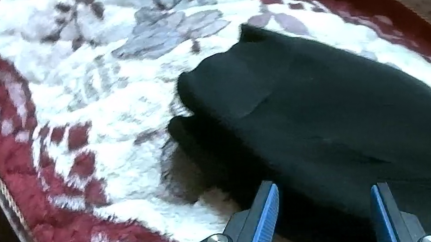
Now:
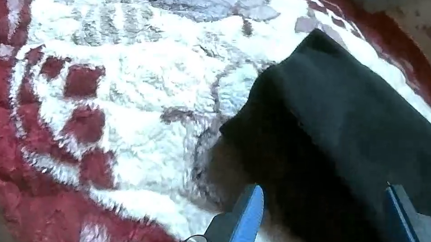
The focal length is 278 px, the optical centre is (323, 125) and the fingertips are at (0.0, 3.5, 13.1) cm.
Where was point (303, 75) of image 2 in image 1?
[215, 74]
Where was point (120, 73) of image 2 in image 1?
[102, 120]
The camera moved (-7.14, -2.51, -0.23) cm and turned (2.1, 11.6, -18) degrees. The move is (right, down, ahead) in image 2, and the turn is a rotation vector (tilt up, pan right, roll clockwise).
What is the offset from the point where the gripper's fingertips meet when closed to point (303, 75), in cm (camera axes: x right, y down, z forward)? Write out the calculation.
In image 1: (215, 74)
Lens distortion: small
Corrected for the turn = (215, 74) rotated by (-2.1, -11.6, 18) degrees = (169, 37)
Parallax in x = 169 - 303 = -134 px
Pixels from centre = 169 - 323 = -154 px
Depth = (focal length · move right - pixels from centre · move ahead) / parallax = (278 · (-7.14) - (-154) · (-0.23)) / (-134) = (-1984.92 - 35.42) / (-134) = -2020.34 / (-134) = 15.1 cm
Right of the camera = (x - centre x) · depth / focal length = (303 - 323) · 15.1 / 278 = -1.1 cm
Down from the camera = (y - centre y) · depth / focal length = (75 - 125) · 15.1 / 278 = -2.7 cm
Offset = (right, down, depth) - fingertips = (-1.1, -2.7, 15.1) - (0.0, 3.5, 13.1) = (-1.1, -6.2, 2.0) cm
Would the fingertips close on that exact spot? no
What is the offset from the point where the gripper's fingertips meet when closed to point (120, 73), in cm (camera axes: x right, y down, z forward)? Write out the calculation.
In image 1: (102, 120)
Lens distortion: too large to triangulate
Depth by eye ≈ 13.3 cm
Right of the camera ≈ -12.2 cm
Down from the camera ≈ -3.2 cm
Offset = (right, down, depth) - fingertips = (-12.2, -3.2, 13.3) - (0.0, 3.5, 13.1) = (-12.2, -6.7, 0.2) cm
Would the fingertips close on that exact spot? no
